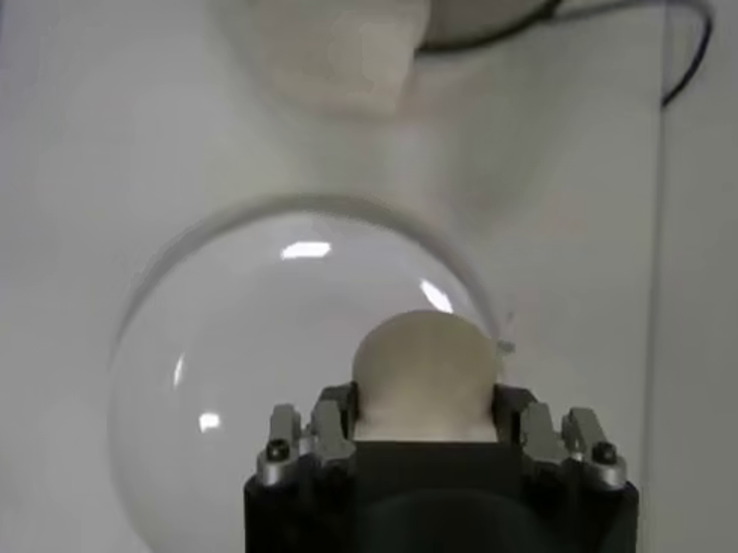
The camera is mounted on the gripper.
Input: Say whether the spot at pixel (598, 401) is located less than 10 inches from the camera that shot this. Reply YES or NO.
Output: NO
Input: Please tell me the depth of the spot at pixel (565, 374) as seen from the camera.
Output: 17.4 inches
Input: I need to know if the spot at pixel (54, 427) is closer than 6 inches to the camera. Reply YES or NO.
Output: NO
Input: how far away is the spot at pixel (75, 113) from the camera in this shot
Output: 15.5 inches
